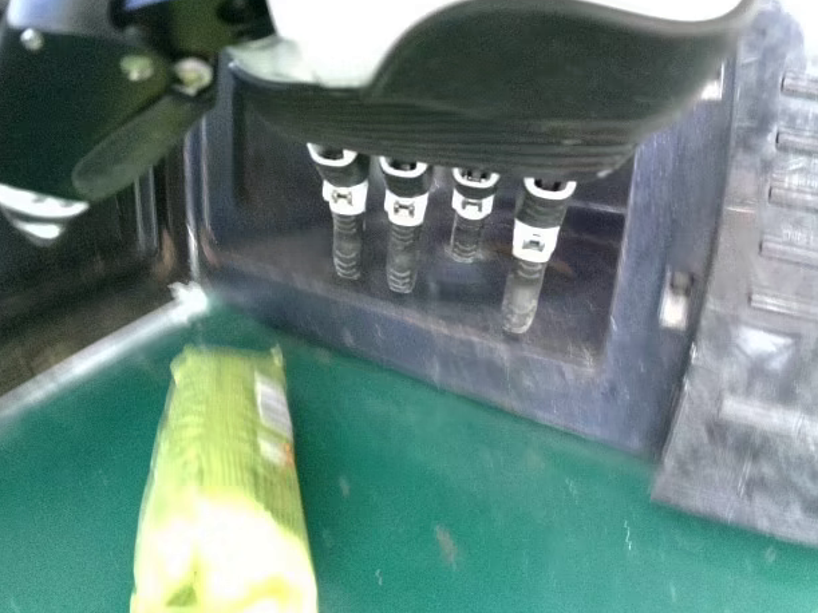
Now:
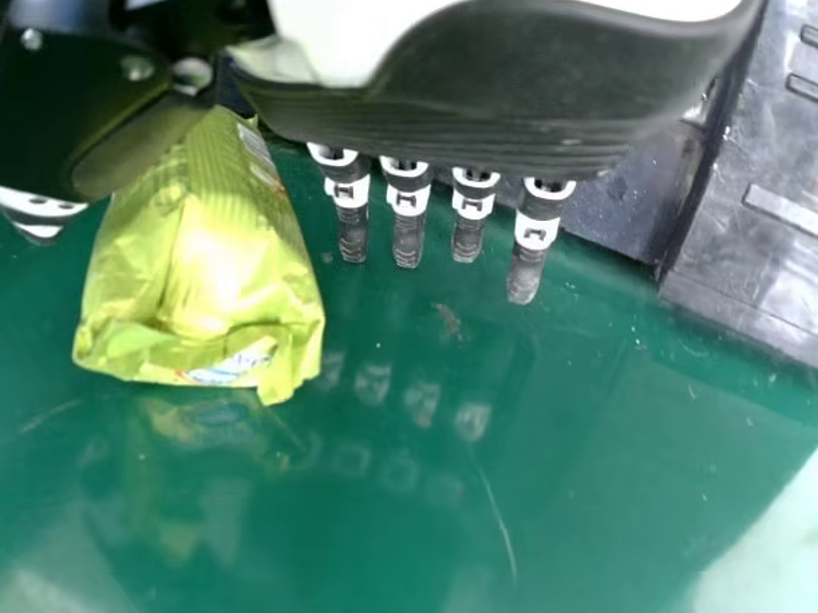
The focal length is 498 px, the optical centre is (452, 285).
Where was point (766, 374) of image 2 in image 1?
[761, 558]
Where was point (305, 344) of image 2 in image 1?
[305, 605]
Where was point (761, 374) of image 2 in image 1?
[756, 559]
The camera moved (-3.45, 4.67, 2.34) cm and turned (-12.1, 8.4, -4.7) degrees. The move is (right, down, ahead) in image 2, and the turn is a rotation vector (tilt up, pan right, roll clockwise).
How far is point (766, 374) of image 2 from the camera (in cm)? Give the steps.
In image 1: (761, 558)
Lens distortion: too large to triangulate
Depth by eye: about 17.7 cm
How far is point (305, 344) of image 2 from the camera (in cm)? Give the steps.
In image 1: (305, 605)
Lens distortion: too large to triangulate
Depth by eye: about 10.6 cm
